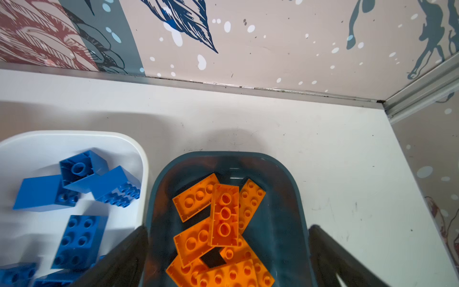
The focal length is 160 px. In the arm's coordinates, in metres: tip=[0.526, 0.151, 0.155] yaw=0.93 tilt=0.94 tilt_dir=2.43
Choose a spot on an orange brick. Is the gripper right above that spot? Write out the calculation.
Orange brick: pixel (252, 193)
Spot straight below the gripper: (218, 230)
Gap right in the image ≈ 0.050 m
Gap up in the image ≈ 0.043 m
Image right, in the arm's axes = (cos(yaw), sin(yaw)) = (cos(0.93), sin(0.93)) = (0.598, 0.802)
Image up, in the arm's axes = (-sin(yaw), cos(yaw)) = (-0.802, 0.598)
Move = gap right * image right + gap up * image up = 0.050 * (0.598, 0.802) + 0.043 * (-0.802, 0.598) = (-0.005, 0.066) m
Goal = tip + move = (0.526, 0.151) + (-0.005, 0.066) = (0.521, 0.217) m
Distance to move = sqrt((-0.005)^2 + 0.066^2) = 0.066 m
Lined up (within 0.02 m)? 0.066 >= 0.02, so no
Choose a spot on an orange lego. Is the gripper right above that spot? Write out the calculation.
Orange lego: pixel (192, 200)
Spot straight below the gripper: (218, 230)
Gap right in the image ≈ -0.035 m
Gap up in the image ≈ 0.033 m
Image right, in the arm's axes = (cos(yaw), sin(yaw)) = (cos(0.93), sin(0.93)) = (0.598, 0.802)
Image up, in the arm's axes = (-sin(yaw), cos(yaw)) = (-0.802, 0.598)
Move = gap right * image right + gap up * image up = -0.035 * (0.598, 0.802) + 0.033 * (-0.802, 0.598) = (-0.047, -0.008) m
Goal = tip + move = (0.526, 0.151) + (-0.047, -0.008) = (0.479, 0.143) m
Distance to move = sqrt((-0.047)^2 + (-0.008)^2) = 0.048 m
Lined up (within 0.02 m)? 0.048 >= 0.02, so no
